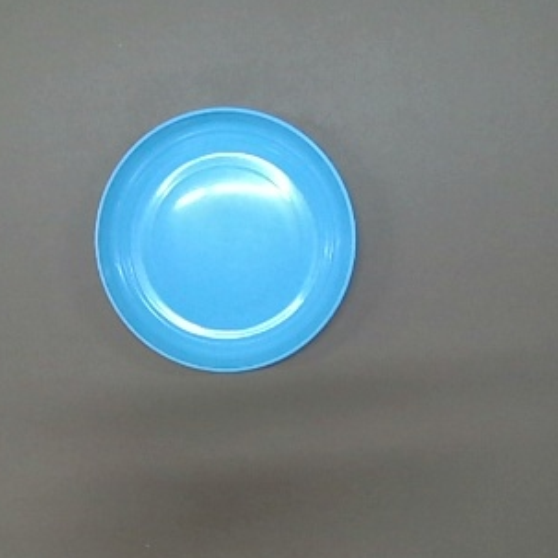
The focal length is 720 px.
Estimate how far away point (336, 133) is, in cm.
54.4
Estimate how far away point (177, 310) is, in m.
0.56
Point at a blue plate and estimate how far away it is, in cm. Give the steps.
Position in the image: (225, 218)
Edge pixels: (225, 109), (225, 371)
Size in the image = 371 − 109 = 262 px
Physical size ≈ 19.7 cm
Depth = focal length × physical size ÷ size in the image = 720 × 19.7 ÷ 262 = 54.1 cm
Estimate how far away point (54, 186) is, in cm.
56.5
